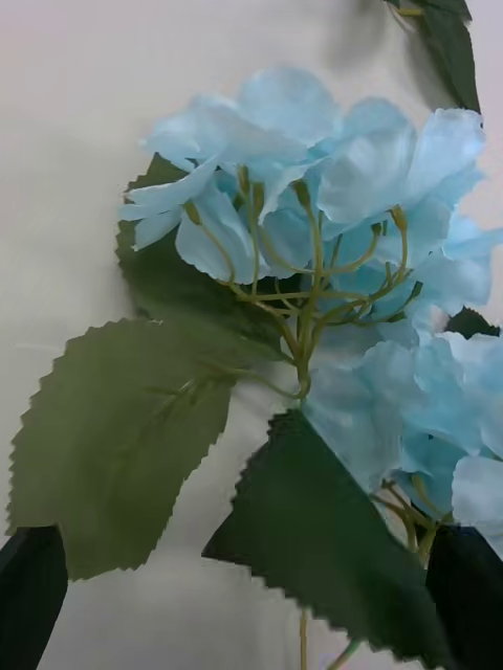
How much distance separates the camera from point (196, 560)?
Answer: Roughly 7.4 in
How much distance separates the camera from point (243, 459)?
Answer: Roughly 7.7 in
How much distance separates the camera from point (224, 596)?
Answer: Roughly 7.6 in
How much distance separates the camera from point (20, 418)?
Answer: Roughly 6.3 in
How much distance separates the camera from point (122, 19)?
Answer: Roughly 6.7 in
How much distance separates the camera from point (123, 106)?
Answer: Roughly 6.8 in
